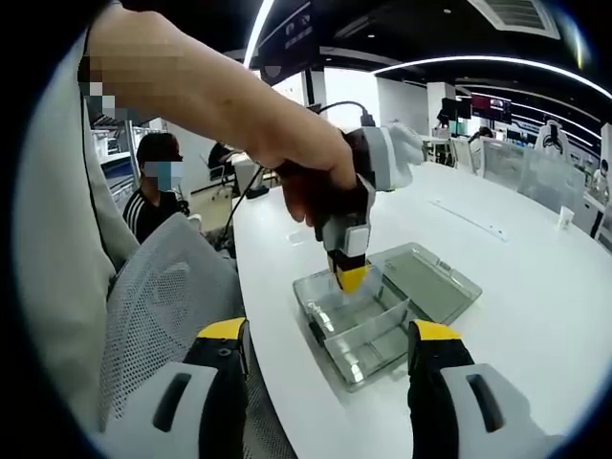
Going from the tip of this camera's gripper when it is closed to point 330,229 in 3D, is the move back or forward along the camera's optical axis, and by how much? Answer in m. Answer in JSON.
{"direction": "forward", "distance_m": 0.067}

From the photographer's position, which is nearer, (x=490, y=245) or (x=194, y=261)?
(x=194, y=261)

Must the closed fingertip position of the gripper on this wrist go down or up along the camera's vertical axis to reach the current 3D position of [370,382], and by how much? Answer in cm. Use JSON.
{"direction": "down", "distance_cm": 11.0}

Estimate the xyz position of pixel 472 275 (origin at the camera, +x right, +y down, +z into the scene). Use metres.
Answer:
(0.274, 0.078, 0.286)

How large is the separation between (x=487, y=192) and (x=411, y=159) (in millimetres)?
773

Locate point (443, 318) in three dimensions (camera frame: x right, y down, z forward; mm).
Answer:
(161, 113, 215)

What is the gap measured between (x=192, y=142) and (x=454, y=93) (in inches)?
266.48

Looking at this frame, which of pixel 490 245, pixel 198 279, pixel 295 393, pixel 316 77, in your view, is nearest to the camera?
pixel 295 393

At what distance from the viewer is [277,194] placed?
75.4cm

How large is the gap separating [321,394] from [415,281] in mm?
211

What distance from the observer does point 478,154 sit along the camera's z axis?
1.300 m

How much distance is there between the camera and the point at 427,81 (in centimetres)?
396.8

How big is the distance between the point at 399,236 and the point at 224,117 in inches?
15.76

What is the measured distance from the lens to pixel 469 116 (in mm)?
2534

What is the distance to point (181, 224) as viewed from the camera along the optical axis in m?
0.277

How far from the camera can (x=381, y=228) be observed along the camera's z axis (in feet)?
1.528

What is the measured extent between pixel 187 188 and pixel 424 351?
185.89 inches

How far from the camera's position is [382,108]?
174.76 inches

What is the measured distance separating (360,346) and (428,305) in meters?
0.113

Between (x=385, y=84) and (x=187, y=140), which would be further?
(x=385, y=84)

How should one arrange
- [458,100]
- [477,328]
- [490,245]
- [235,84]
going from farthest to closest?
[458,100]
[490,245]
[477,328]
[235,84]

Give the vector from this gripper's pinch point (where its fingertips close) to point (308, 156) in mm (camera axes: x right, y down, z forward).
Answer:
(-22, -118, 29)

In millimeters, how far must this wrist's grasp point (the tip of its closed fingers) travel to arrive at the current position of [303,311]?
117

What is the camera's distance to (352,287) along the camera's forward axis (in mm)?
234

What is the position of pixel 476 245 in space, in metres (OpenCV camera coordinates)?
(0.351, 0.027, 0.359)

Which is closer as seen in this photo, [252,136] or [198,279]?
[252,136]

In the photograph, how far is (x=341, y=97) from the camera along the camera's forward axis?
404.0cm
